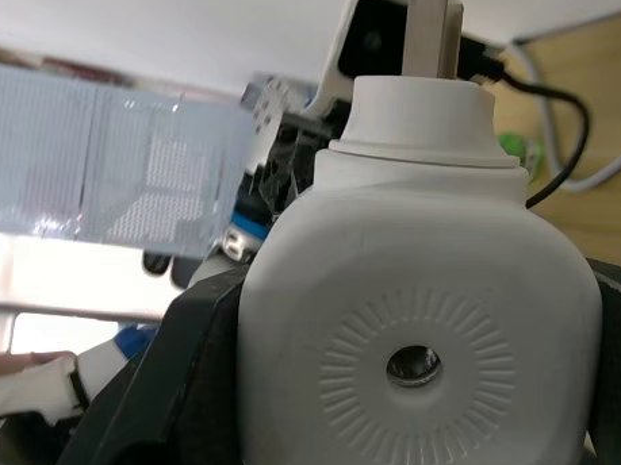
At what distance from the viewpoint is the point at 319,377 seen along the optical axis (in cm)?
8.1

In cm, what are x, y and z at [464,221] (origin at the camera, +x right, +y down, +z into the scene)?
(2.3, -0.2, 7.5)

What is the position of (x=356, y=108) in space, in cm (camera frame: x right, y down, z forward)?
(0.8, -2.0, 8.7)

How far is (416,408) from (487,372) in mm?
13

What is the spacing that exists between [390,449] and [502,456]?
0.02 metres

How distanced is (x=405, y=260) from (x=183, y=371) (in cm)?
3.3

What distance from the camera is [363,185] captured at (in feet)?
0.27

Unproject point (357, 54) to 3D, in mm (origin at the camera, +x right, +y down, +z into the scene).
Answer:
(20, -75, 220)

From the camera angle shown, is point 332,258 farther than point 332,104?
No

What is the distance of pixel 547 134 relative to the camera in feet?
1.29

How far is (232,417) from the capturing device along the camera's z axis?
8.3 centimetres

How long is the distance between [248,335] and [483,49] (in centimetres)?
19.9

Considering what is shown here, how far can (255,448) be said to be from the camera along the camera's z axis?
84 mm

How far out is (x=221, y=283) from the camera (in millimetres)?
88

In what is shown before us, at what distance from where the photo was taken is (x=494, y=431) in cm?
8.1

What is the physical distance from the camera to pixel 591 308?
3.00 inches

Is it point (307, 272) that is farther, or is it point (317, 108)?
point (317, 108)

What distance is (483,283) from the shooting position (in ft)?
0.25

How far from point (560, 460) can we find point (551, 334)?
0.070 ft

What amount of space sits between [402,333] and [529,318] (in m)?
0.02
